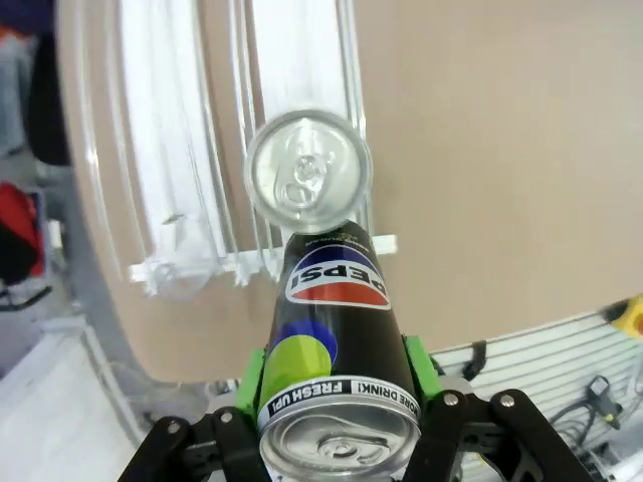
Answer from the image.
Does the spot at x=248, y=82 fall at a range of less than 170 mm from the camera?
No.

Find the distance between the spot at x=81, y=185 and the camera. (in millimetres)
294 mm.

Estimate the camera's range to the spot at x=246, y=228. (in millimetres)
315 mm.

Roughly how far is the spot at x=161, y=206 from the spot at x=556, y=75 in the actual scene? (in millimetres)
389 mm.

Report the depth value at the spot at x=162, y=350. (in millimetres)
357 mm.

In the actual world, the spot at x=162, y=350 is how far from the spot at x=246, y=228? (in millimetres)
172 mm.

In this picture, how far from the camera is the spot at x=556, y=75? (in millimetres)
272 mm.

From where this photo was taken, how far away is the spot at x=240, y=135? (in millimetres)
288 mm.

